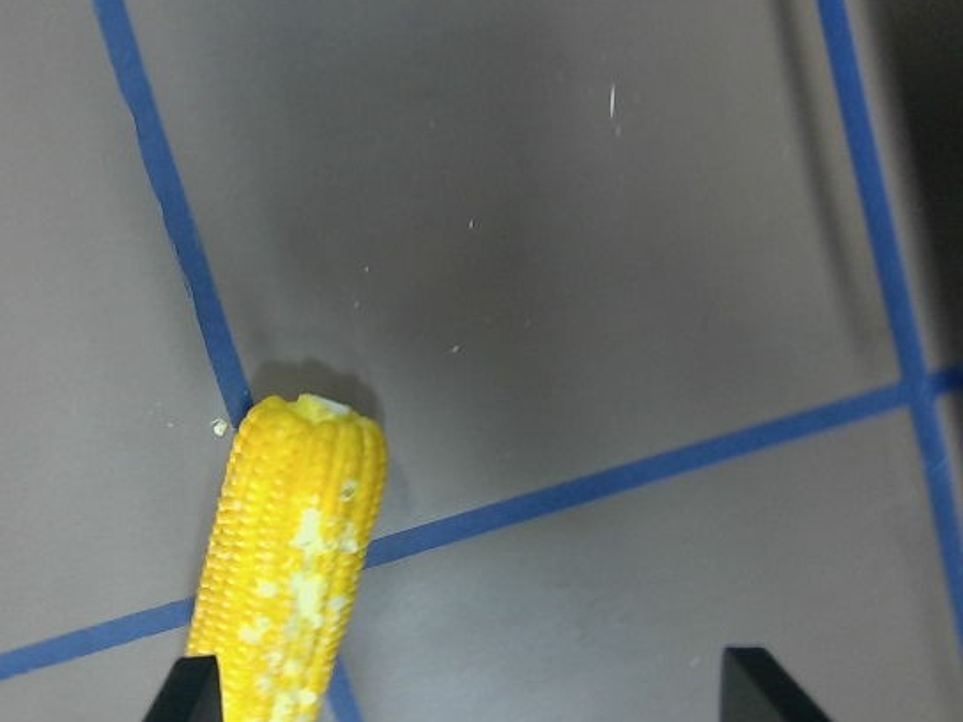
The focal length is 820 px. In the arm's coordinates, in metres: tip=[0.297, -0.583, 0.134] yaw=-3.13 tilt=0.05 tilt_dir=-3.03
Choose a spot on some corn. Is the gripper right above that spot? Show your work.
Corn: at (300, 499)
Spot straight below the gripper: (418, 488)
Gap right in the image ~ -0.039 m
Gap up in the image ~ 0.009 m
Image right, in the arm's axes = (cos(yaw), sin(yaw)) = (cos(-3.13), sin(-3.13)) = (-1.000, -0.012)
Image up, in the arm's axes = (-sin(yaw), cos(yaw)) = (0.012, -1.000)
Move = gap right * image right + gap up * image up = -0.039 * (-1.000, -0.012) + 0.009 * (0.012, -1.000) = (0.039, -0.009) m
New position = tip + move = (0.297, -0.583) + (0.039, -0.009) = (0.336, -0.592) m
Distance to move = sqrt(0.039**2 + (-0.009)**2) = 0.040 m
Lined up (within 0.02 m)? 0.040 >= 0.02, so no
